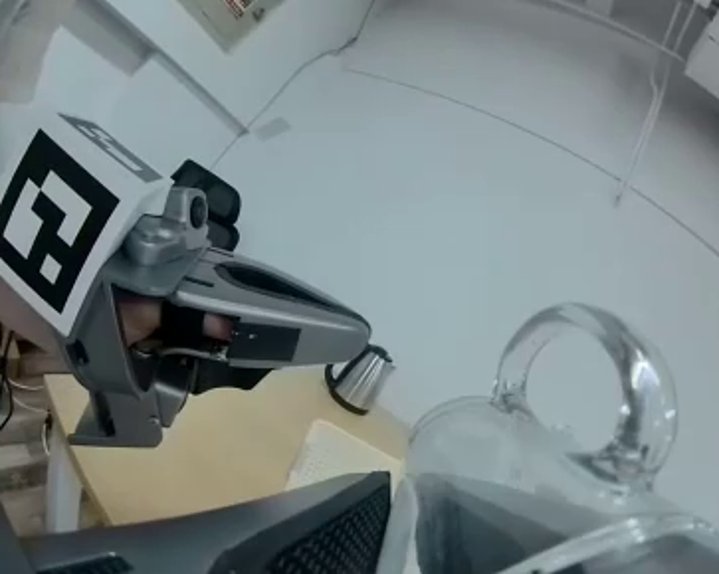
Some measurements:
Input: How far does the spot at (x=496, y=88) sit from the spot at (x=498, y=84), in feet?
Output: 0.1 ft
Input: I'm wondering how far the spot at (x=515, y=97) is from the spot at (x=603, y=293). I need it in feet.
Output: 3.3 ft
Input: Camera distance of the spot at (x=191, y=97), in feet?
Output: 4.3 ft
